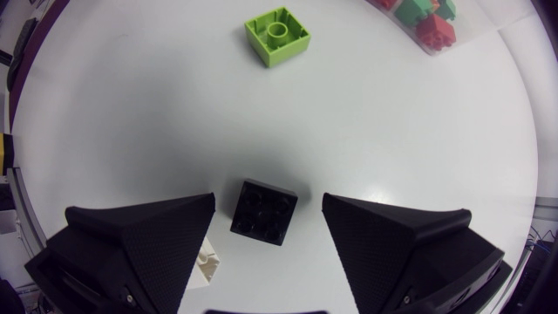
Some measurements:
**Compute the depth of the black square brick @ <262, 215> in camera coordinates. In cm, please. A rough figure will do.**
around 11 cm

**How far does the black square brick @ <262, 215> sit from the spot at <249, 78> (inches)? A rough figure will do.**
around 4 in

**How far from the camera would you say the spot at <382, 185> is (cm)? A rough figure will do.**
around 13 cm

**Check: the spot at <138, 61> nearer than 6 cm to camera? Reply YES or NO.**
NO

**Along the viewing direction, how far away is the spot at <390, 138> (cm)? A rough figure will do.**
around 13 cm

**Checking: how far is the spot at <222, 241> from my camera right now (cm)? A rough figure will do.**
around 12 cm

